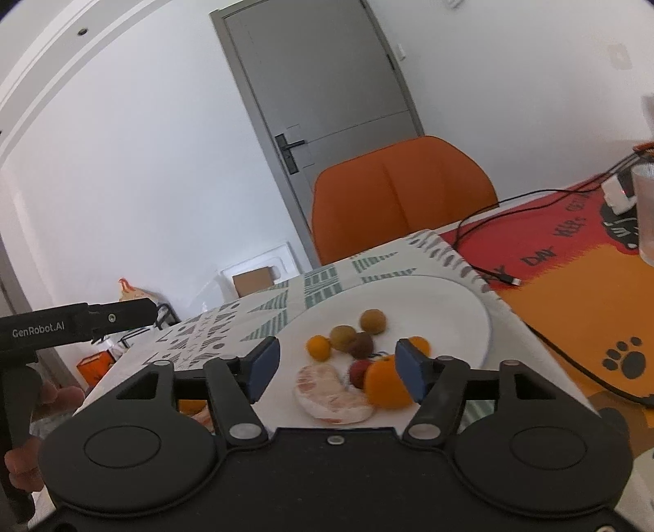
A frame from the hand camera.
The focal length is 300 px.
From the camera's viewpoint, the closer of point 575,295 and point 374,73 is point 575,295.
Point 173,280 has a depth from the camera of one hundred seventy-eight centimetres.
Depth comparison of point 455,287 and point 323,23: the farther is point 323,23.
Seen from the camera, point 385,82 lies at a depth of one hundred forty-six centimetres.
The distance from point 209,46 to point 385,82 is one hundred five centimetres.
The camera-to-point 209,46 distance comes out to one hundred thirty-one centimetres.
